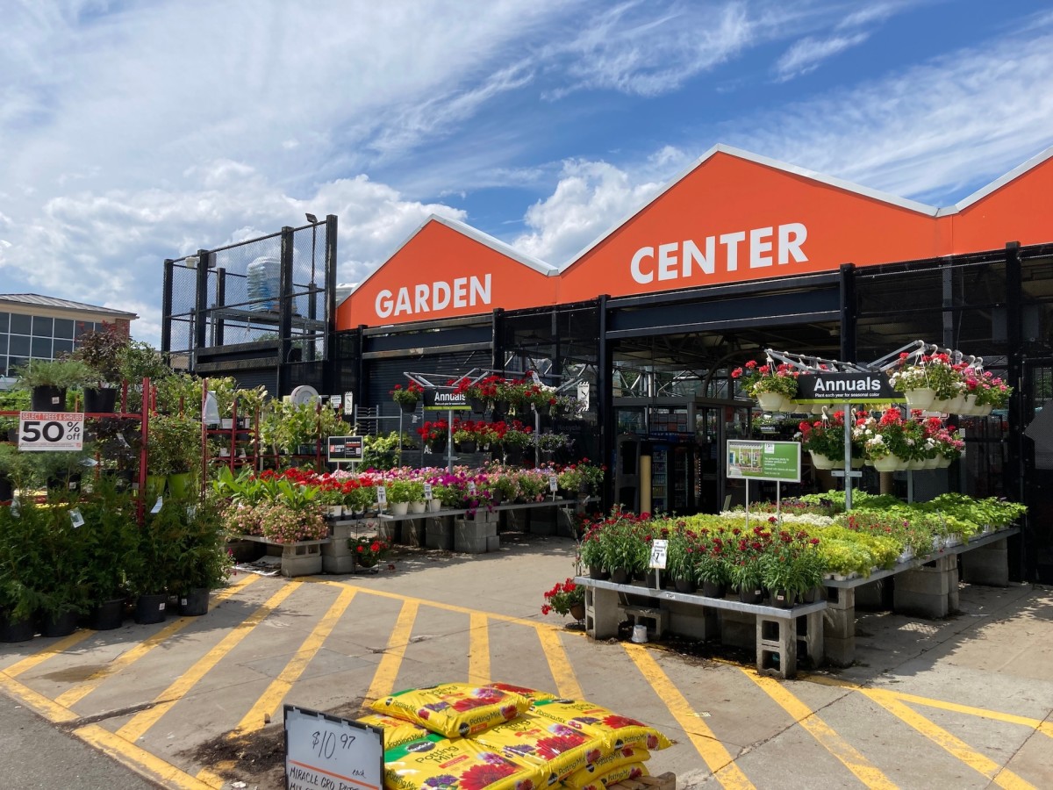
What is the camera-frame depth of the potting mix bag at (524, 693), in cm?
425.4
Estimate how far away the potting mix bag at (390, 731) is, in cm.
373.2
